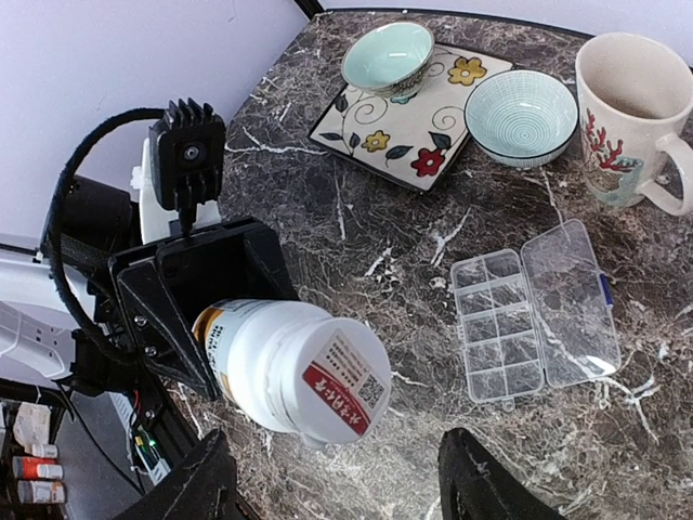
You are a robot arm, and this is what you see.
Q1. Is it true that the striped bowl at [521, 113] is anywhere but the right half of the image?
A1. no

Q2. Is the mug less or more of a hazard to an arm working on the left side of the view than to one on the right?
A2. less

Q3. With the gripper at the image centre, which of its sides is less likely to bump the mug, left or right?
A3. left

